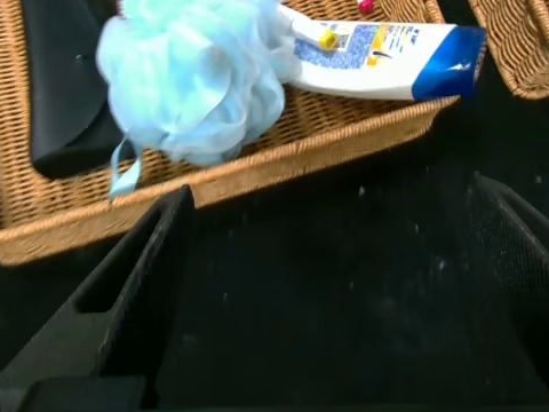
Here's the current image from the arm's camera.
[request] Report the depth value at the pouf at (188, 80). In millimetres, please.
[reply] The depth is 229 millimetres.
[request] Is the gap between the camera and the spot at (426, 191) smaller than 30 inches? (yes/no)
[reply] yes
